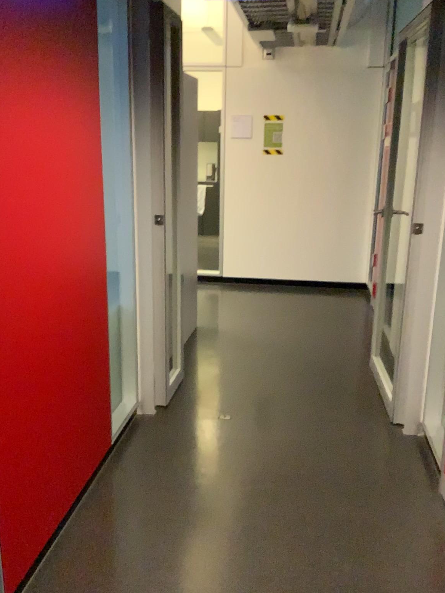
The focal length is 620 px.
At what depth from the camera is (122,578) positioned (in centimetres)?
212

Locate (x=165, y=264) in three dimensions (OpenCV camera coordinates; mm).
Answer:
(-312, -178, 3413)

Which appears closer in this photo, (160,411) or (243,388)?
(160,411)

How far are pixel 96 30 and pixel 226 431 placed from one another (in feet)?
6.57

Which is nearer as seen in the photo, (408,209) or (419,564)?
(419,564)

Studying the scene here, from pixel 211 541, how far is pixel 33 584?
65cm

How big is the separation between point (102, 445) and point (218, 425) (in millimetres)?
708

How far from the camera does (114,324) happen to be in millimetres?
2841

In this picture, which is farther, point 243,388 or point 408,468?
point 243,388

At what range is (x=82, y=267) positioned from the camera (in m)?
2.43

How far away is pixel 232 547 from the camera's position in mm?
2294

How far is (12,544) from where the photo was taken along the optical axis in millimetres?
1938

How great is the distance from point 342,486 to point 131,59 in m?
2.20

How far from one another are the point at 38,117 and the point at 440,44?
1891mm

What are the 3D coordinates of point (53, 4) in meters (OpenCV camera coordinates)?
(-0.56, -0.96, 2.04)

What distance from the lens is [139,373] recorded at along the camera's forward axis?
3146 millimetres

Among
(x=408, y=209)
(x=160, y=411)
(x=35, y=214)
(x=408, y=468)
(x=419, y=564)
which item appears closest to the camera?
(x=35, y=214)

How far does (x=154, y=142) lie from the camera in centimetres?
313

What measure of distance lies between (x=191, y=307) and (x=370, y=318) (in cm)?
126

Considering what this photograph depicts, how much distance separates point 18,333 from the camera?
6.20ft

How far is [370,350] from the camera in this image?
4129 mm

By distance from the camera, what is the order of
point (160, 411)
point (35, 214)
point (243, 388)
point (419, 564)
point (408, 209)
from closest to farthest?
point (35, 214)
point (419, 564)
point (408, 209)
point (160, 411)
point (243, 388)

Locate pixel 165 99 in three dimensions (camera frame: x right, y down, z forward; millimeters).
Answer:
(-288, -1003, 3159)
